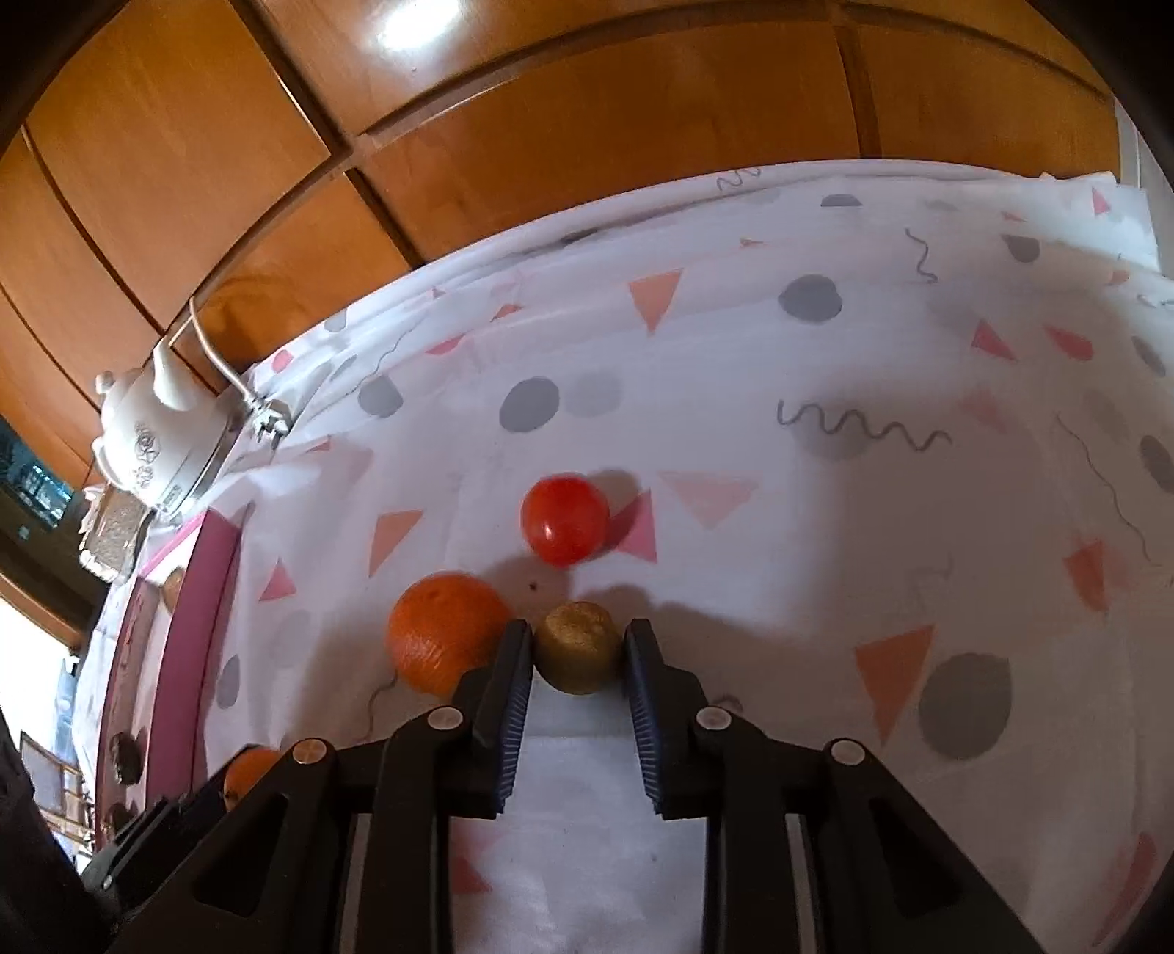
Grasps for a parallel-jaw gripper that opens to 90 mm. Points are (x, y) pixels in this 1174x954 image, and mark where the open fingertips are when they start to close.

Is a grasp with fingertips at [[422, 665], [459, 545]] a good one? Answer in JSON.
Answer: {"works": false, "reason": "misses"}

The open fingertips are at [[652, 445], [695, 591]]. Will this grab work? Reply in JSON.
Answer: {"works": false, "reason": "misses"}

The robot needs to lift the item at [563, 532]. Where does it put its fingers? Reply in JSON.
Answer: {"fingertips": [[508, 572], [634, 487]]}

